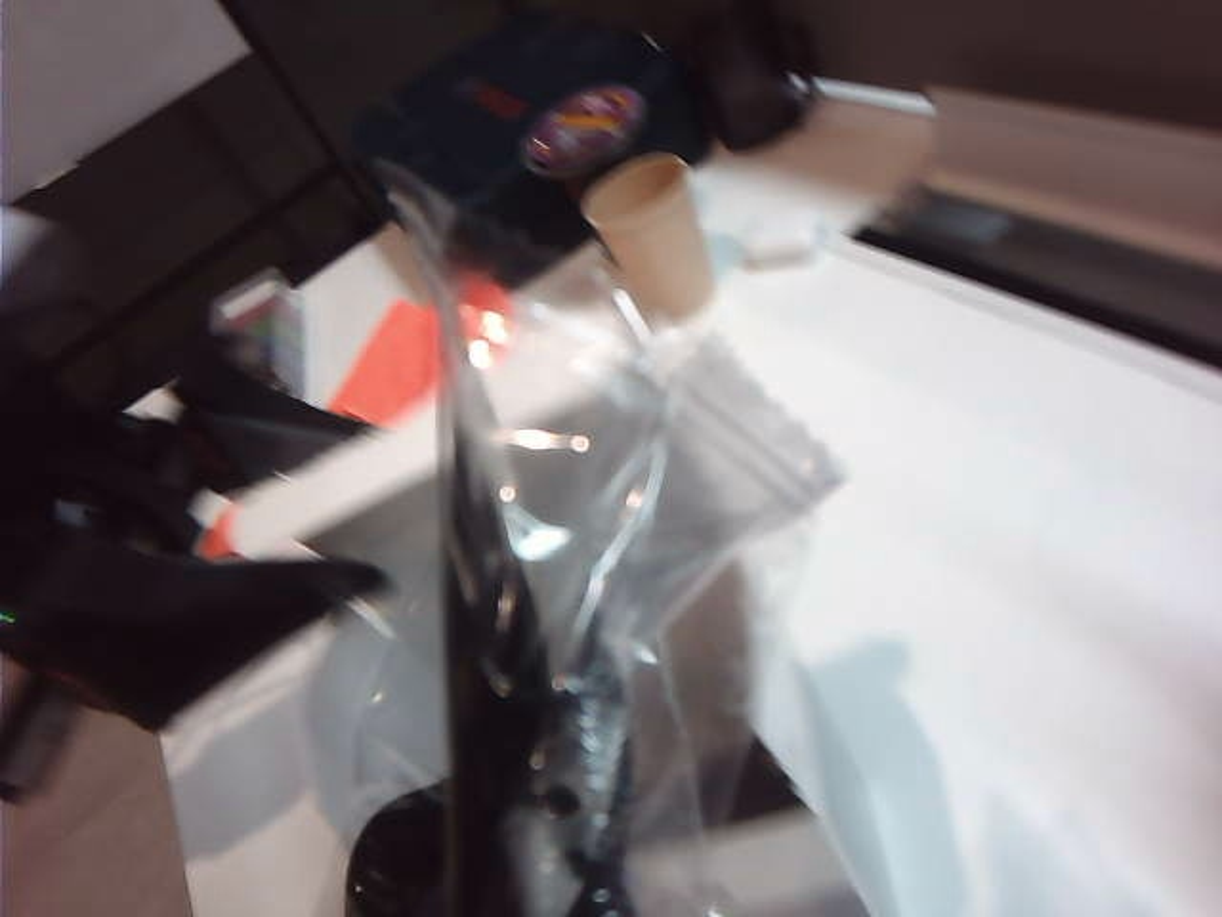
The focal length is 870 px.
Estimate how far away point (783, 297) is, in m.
0.61
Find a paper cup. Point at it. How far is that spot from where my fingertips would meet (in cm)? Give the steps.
Where the fingertips would meet: pixel (540, 794), depth ≈ 9.6 cm
Paper cup: pixel (642, 211), depth ≈ 62.1 cm
Forward = object depth - fingertip depth = 62.1 - 9.6 = 52.5 cm
Right of the fingertips ≈ 2.4 cm
Down from the fingertips ≈ -21.2 cm
Total distance = √(forward² + right² + down²) = √(52.5² + 2.4² + (-21.2)²) = 56.7 cm
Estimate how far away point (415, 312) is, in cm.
76.9
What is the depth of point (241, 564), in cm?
23.6
